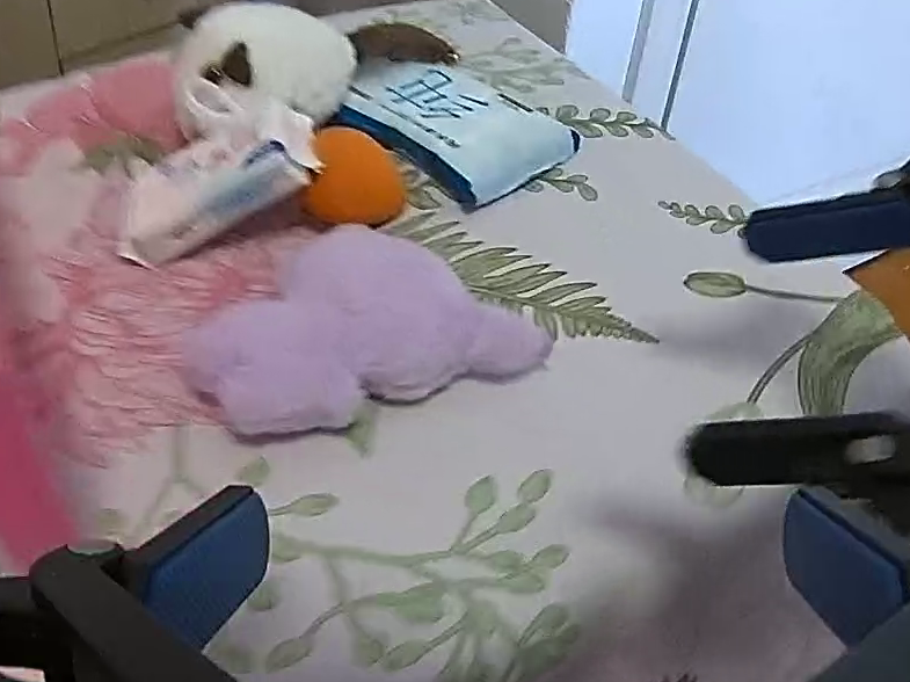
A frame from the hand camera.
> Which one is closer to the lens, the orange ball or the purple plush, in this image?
the purple plush
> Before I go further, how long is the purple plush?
103 millimetres
